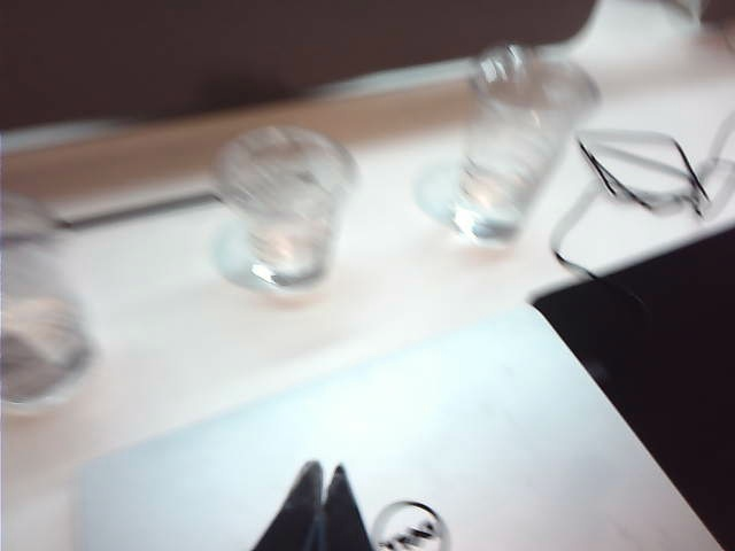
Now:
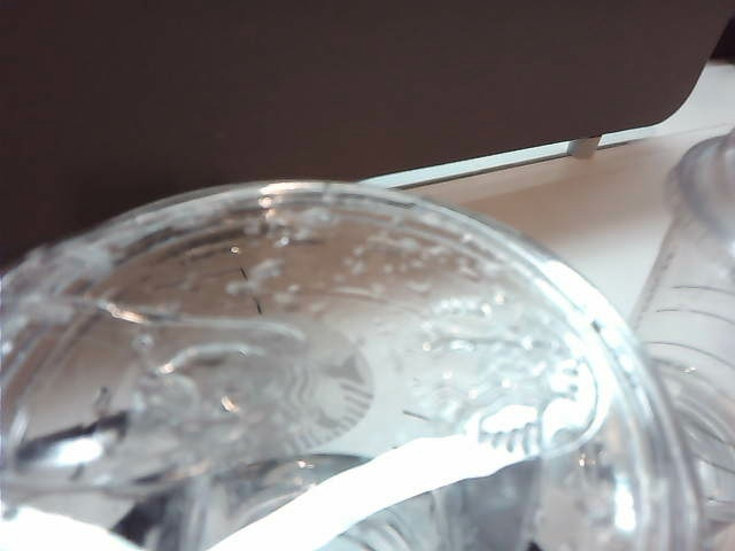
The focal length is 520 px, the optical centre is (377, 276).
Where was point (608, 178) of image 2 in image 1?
hidden
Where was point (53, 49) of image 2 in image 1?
[198, 0]
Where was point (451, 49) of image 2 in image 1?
out of view
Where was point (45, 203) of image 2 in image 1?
[184, 84]
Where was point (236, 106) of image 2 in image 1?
[285, 29]
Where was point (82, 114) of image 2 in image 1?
[207, 34]
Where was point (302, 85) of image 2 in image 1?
[322, 17]
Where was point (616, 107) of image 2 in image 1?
[529, 29]
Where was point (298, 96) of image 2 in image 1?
[319, 23]
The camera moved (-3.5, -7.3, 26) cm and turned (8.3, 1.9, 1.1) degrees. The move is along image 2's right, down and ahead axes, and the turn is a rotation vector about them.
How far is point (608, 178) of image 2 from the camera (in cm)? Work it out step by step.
Same point in image 1: hidden, so can't triangulate
Depth by eye ≈ 44.2 cm
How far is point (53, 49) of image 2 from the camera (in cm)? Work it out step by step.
Same point in image 1: (198, 0)
Lens distortion: small
Corrected for the turn = (198, 0) rotated by (-8.3, -1.9, -1.1) degrees = (186, 91)
Parallax in x = 186 − 53 = 133 px
Pixels from centre = 186 − 377 = -191 px
Depth = (focal length × move right − pixels from centre × move ahead) / parallax = (520 × (-3.5) − (-191) × 26) / 133 = (-1820 − (-4966)) / 133 = 3146 / 133 = 23.7 cm
